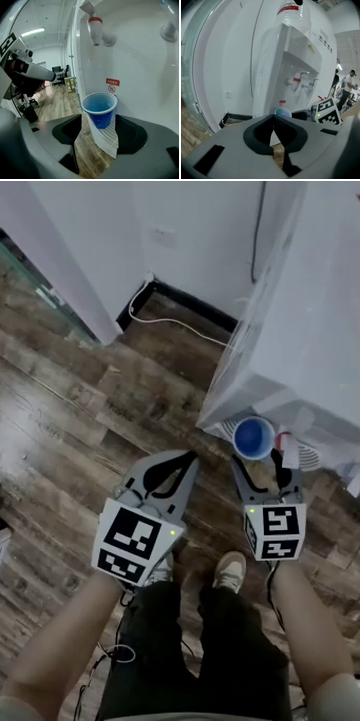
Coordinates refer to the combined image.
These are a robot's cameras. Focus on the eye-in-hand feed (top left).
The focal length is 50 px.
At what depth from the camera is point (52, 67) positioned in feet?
10.528

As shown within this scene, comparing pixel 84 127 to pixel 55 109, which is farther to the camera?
pixel 55 109

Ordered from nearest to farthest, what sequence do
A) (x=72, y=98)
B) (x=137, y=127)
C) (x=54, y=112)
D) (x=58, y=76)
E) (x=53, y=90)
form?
1. (x=137, y=127)
2. (x=54, y=112)
3. (x=72, y=98)
4. (x=53, y=90)
5. (x=58, y=76)

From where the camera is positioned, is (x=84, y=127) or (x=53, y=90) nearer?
(x=84, y=127)

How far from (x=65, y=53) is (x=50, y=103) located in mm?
3775

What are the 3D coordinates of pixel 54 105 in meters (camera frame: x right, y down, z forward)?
(-0.844, 0.372, 1.146)

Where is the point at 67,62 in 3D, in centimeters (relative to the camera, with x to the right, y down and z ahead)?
(-150.6, -178.0, 328.9)

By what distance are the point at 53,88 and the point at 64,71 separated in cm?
136.7

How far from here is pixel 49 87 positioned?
2919 mm

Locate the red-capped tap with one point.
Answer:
(95, 29)

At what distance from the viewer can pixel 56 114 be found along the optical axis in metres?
0.881

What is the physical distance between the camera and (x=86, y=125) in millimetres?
571

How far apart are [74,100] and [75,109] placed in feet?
1.142

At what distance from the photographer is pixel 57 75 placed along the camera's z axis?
10.611 feet

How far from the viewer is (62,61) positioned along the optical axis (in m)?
3.511

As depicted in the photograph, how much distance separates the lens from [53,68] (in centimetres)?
321.6

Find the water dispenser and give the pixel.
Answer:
(143, 70)

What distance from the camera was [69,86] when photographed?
168.2 centimetres

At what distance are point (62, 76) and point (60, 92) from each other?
68.68 inches

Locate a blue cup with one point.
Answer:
(99, 109)
